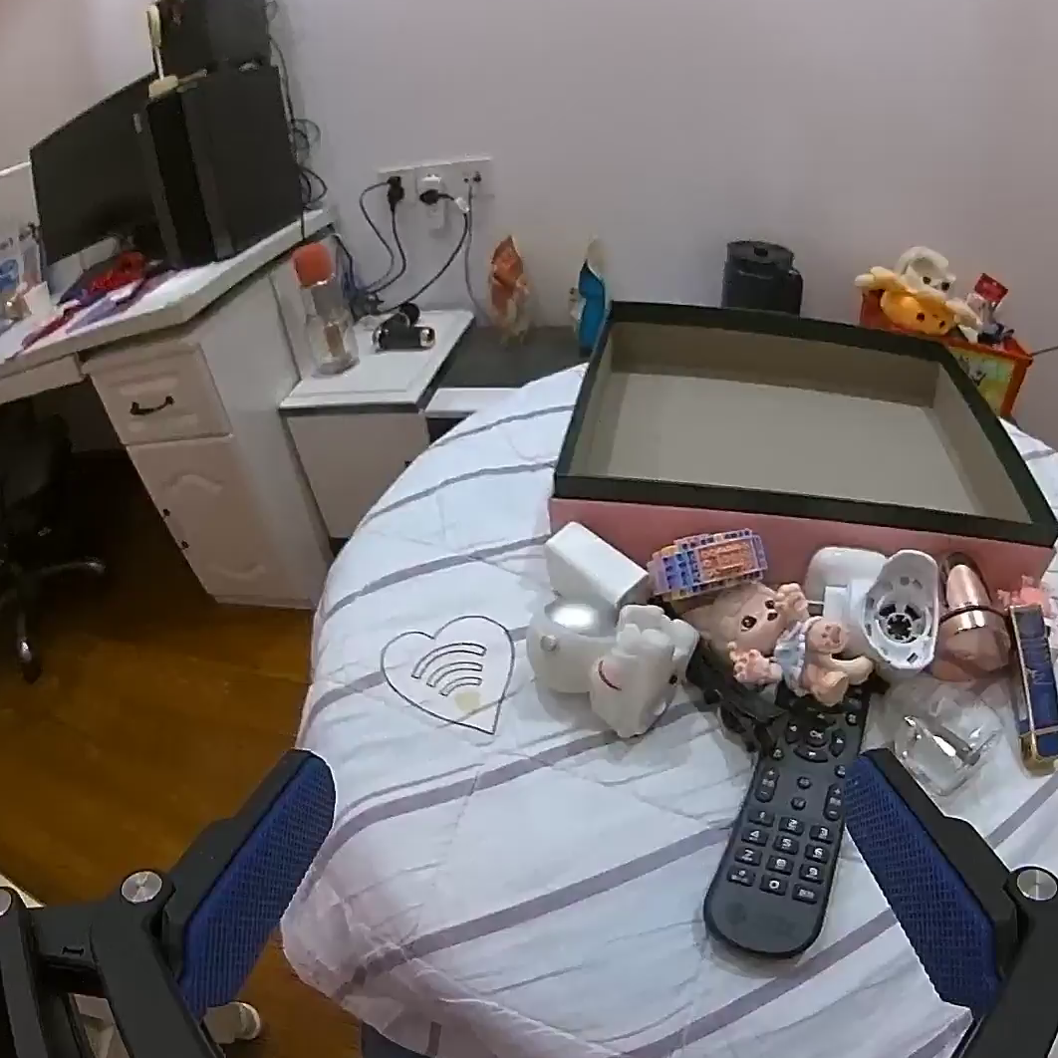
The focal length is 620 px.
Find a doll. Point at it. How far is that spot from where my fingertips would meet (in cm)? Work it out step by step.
Where the fingertips would meet: at (582, 737), depth ≈ 13.1 cm
Doll: at (755, 626), depth ≈ 26.1 cm
Ahead = object depth - fingertip depth = 26.1 - 13.1 = 13.0 cm
Right of the fingertips ≈ 7.6 cm
Down from the fingertips ≈ -1.3 cm
Straight-line distance = √(ahead² + right² + down²) = √(13.0² + 7.6² + (-1.3)²) = 15.1 cm
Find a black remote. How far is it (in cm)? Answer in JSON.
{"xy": [766, 900], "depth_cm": 19.4}
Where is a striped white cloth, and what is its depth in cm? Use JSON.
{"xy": [500, 900], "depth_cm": 21.1}
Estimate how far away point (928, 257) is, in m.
0.853
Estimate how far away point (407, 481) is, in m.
0.393
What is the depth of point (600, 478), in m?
0.294
